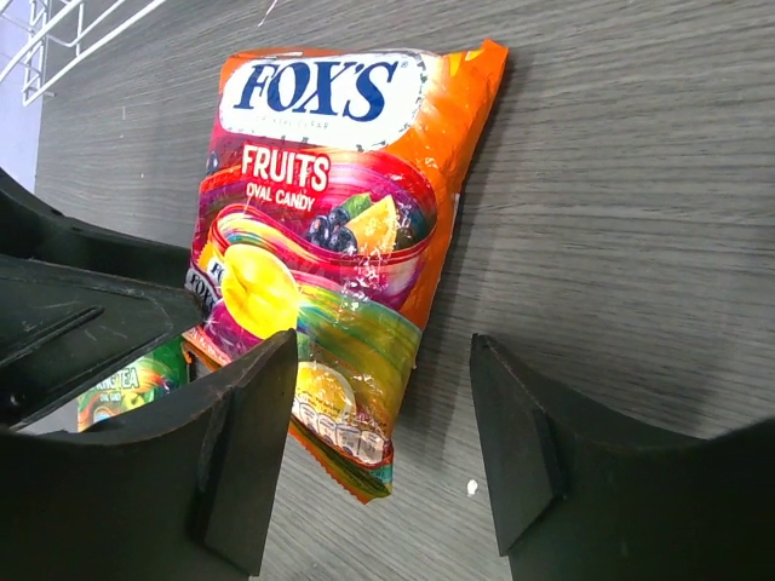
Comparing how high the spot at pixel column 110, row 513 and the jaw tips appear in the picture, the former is lower.
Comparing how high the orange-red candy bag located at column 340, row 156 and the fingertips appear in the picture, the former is higher.
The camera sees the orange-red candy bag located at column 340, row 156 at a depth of 14.7 cm.
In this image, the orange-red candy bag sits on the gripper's left.
